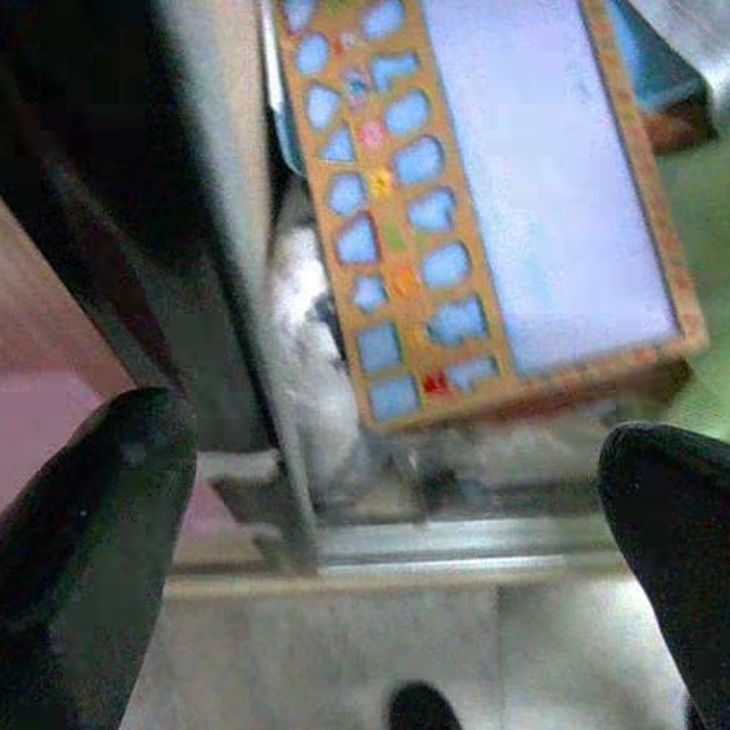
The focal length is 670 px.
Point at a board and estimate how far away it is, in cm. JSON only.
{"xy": [485, 213], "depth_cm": 33.6}
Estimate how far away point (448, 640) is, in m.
0.603
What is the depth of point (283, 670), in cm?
59.1
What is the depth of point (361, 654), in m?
0.598
